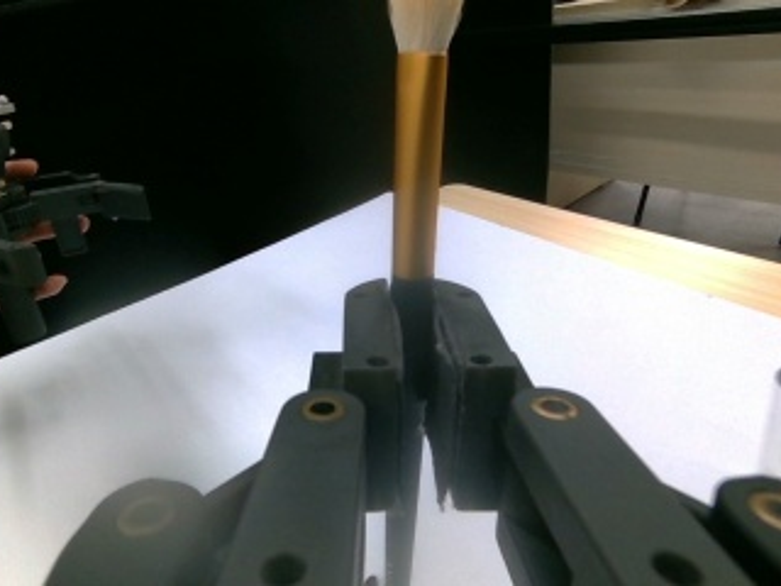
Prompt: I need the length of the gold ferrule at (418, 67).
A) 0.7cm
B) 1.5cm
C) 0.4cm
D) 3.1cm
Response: D

